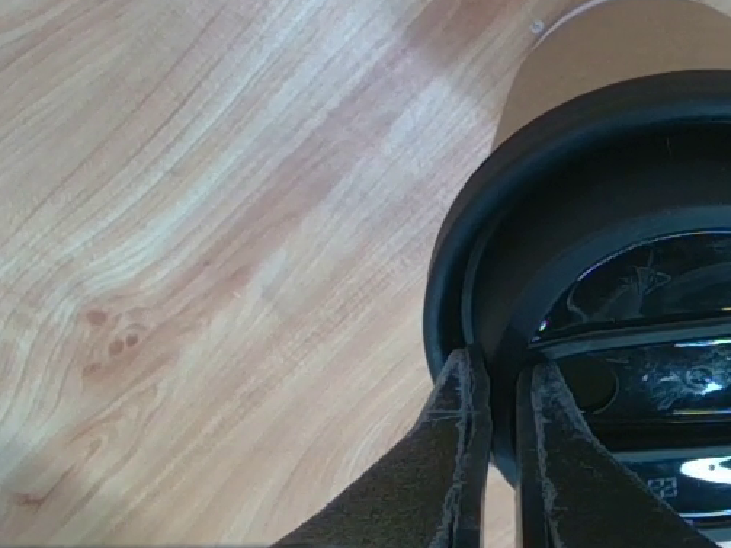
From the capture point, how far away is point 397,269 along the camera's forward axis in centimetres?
26.0

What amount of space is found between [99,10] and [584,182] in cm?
14.3

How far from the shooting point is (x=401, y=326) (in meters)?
0.27

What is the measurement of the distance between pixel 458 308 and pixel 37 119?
0.14 m

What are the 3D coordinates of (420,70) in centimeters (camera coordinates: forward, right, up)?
(22.9, 1.4, 4.9)

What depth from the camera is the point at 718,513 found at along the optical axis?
15.5 centimetres

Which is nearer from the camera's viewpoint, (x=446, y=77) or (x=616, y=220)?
(x=616, y=220)

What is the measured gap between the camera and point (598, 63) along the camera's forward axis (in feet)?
0.50

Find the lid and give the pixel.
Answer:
(502, 380)

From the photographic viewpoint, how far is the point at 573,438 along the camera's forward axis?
0.10 m

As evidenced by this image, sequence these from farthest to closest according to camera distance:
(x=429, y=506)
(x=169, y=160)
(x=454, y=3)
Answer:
1. (x=169, y=160)
2. (x=454, y=3)
3. (x=429, y=506)

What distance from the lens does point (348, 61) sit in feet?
0.75

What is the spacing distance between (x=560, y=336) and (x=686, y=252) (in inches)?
0.88

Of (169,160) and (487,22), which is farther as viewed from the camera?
(169,160)

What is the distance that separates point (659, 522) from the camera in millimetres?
80

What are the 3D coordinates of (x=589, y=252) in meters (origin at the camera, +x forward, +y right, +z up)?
(0.128, 0.031, 0.003)

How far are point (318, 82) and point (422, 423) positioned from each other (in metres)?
0.14

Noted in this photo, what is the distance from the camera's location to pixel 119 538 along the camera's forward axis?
325 mm
